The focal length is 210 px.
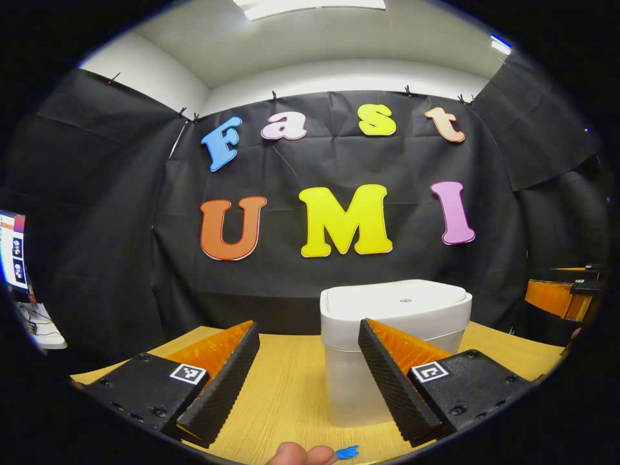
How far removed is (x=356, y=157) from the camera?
779mm

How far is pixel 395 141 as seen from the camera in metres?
0.78

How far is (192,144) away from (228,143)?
21.4 centimetres

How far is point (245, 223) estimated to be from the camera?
2.500 feet

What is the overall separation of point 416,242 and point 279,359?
2.059ft

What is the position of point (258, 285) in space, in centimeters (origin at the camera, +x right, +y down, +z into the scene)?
(-18.8, 21.5, 70.7)

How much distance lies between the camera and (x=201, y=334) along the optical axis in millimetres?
579

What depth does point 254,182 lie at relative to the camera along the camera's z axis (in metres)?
0.80

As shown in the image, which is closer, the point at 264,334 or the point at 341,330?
the point at 341,330

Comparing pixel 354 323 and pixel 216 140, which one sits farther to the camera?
pixel 216 140

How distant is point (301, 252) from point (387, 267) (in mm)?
312

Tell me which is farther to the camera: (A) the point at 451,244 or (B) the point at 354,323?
(A) the point at 451,244

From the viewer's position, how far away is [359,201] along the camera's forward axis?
734 millimetres

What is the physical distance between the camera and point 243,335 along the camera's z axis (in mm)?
117

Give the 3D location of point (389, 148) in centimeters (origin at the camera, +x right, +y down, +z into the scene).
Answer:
(34.0, -41.3, 77.1)

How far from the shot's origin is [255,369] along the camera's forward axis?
0.39 metres

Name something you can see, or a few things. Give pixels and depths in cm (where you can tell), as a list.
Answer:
- bin [351, 379]: 17.0 cm
- lid [396, 296]
- table [290, 387]: 32.4 cm

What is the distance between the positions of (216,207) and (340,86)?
0.98 meters
